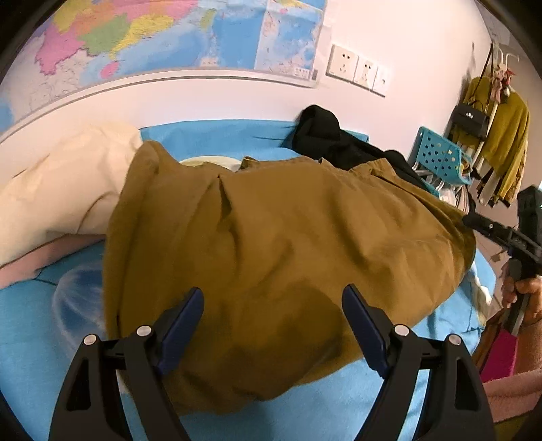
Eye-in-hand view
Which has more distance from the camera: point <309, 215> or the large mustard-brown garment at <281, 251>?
point <309, 215>
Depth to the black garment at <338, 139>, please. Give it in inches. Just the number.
15.5
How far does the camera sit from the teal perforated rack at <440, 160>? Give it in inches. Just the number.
24.3
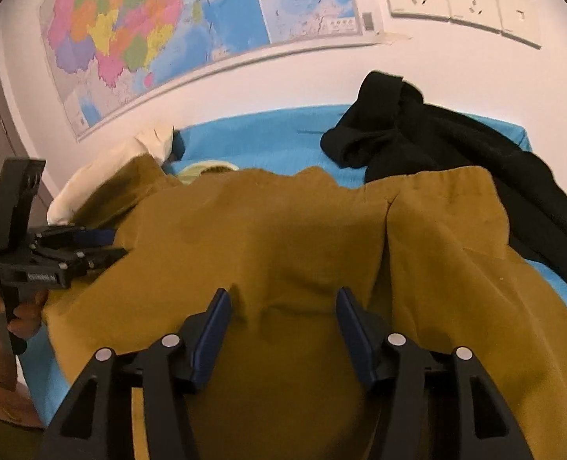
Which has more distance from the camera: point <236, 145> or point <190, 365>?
point <236, 145>
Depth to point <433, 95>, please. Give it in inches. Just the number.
9.5
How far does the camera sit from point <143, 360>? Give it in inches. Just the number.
2.5
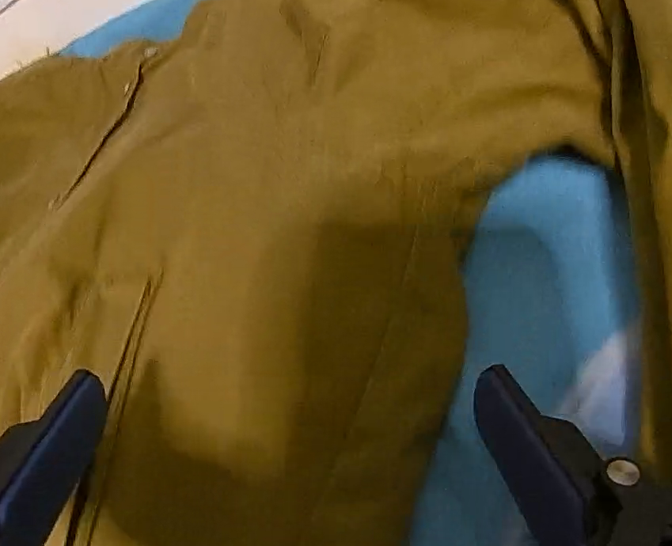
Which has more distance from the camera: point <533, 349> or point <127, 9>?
point <127, 9>
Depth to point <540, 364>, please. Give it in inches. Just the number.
4.8
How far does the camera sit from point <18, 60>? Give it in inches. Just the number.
19.5
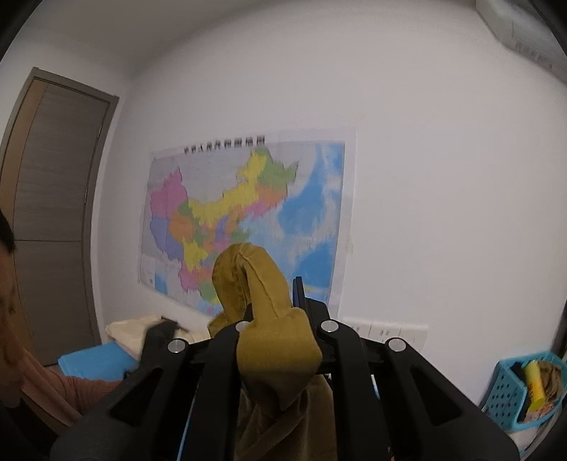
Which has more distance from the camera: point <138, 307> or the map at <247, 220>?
point <138, 307>
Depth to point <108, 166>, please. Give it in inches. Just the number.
46.2
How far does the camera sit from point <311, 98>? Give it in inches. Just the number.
24.4
